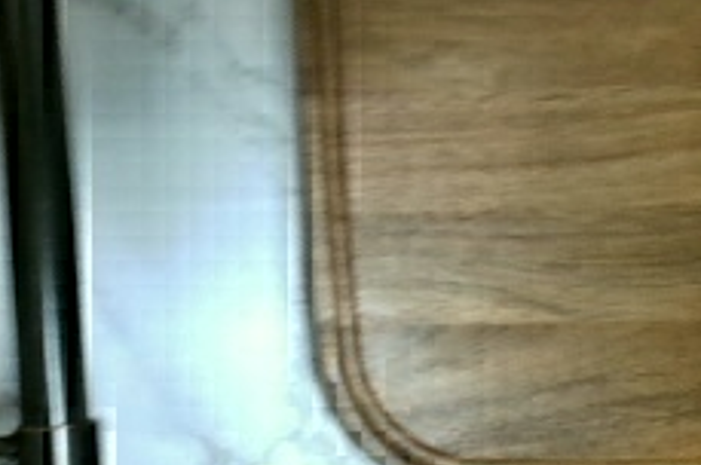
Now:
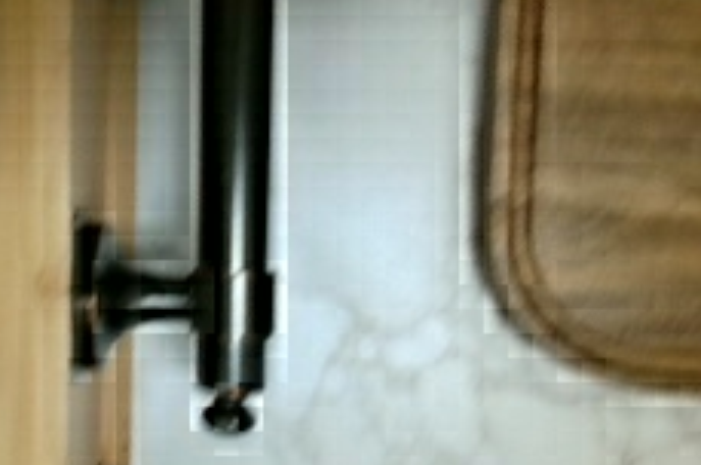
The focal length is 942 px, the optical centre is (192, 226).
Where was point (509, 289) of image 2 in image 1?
[348, 411]
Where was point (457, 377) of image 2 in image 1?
out of view
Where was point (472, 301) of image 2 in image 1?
[321, 424]
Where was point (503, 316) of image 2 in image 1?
[350, 438]
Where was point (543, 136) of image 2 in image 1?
[359, 258]
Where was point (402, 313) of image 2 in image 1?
[254, 444]
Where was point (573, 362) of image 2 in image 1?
out of view
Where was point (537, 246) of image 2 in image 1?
[367, 366]
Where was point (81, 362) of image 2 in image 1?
out of view
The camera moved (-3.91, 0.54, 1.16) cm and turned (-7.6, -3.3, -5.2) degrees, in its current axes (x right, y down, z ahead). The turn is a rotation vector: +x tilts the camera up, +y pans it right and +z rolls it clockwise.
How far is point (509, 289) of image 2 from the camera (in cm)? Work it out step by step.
Match in image 1: (348, 411)
Lens distortion: small
Without the rotation = (348, 411) rotated by (7.6, 3.3, 5.2) degrees = (389, 301)
Parallax in x = 389 - 509 = -120 px
Pixels from centre = 389 - 192 = 197 px
Depth = (focal length * move right - pixels from centre * move ahead) / parallax = (942 * (-3.91) - 197 * 1.16) / (-120) = (-3683.22 - 228.52) / (-120) = -3911.74 / (-120) = 32.6 cm
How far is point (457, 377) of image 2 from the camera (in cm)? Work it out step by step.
Match in image 1: out of view, so can't triangulate
Estimated depth: about 35.2 cm
